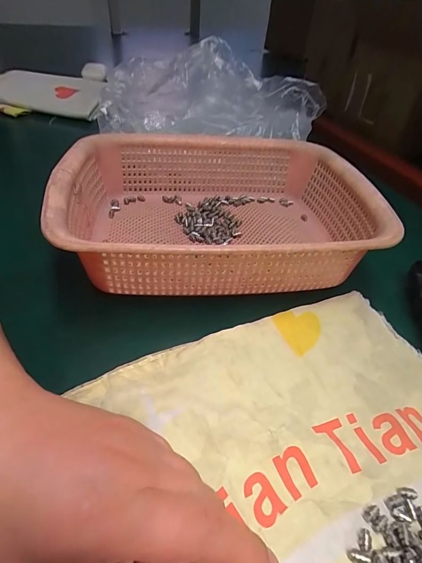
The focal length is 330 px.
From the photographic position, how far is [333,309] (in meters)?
0.30

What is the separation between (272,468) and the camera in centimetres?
20.3

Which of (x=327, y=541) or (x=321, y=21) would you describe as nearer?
(x=327, y=541)

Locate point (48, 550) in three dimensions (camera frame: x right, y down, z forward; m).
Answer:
(-0.057, 0.094, 0.115)

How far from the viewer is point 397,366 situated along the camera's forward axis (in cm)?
26.5

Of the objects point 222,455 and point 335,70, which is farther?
point 335,70

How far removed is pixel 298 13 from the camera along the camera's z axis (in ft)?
3.26

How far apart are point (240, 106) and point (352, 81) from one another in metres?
0.24

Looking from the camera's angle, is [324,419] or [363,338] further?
[363,338]

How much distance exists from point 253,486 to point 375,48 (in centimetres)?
68.6

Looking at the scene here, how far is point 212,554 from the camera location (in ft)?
0.40

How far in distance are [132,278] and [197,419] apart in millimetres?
116

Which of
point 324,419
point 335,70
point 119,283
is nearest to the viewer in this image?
point 324,419

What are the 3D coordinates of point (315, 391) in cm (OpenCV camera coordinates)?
(7.7, 8.1, 24.2)

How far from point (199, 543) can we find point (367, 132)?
656 mm

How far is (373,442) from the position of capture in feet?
0.72

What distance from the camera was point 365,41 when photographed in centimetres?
58.3

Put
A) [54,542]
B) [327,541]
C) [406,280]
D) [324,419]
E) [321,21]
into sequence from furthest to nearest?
[321,21] → [406,280] → [324,419] → [327,541] → [54,542]

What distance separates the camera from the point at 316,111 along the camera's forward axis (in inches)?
18.75

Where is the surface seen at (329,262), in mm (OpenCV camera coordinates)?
(98, -16, 271)

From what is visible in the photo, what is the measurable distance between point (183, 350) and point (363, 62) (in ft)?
2.06

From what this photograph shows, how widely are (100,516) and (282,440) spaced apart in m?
0.13

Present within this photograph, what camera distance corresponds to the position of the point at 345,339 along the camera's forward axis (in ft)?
0.91
